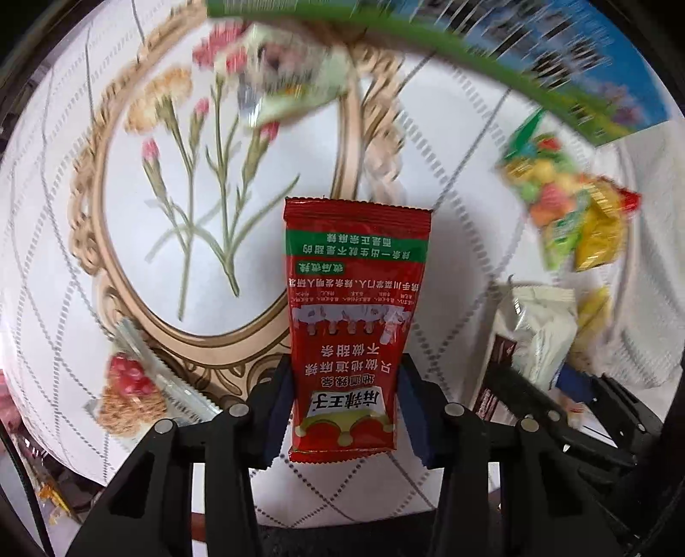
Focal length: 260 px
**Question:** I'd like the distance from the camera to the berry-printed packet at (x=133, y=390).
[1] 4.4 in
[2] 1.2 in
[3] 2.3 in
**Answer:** [1]

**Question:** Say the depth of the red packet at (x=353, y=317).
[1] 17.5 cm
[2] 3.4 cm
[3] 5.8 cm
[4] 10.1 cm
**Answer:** [4]

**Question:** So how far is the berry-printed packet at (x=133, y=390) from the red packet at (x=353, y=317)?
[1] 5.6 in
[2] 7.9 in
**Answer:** [1]

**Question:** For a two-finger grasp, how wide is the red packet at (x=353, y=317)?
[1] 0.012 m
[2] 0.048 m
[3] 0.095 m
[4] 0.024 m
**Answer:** [2]

